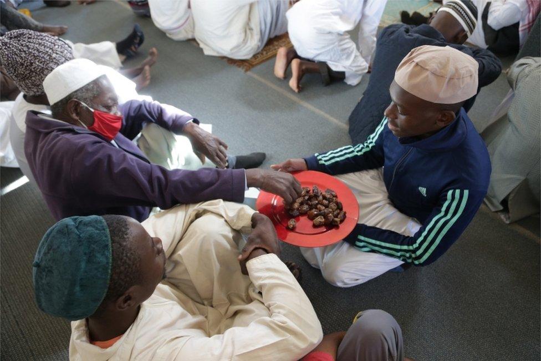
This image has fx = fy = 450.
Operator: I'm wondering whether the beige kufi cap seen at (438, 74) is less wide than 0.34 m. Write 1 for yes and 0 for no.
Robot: 1
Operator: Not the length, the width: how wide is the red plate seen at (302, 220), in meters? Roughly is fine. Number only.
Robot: 0.3
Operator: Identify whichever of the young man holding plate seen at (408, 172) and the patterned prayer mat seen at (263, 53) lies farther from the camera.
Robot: patterned prayer mat
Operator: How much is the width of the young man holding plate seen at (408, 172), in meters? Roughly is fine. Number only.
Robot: 0.6
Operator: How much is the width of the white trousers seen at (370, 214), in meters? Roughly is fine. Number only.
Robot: 0.4
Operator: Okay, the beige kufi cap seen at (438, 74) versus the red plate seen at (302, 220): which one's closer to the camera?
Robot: beige kufi cap
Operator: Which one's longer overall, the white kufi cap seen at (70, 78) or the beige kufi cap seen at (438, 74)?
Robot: beige kufi cap
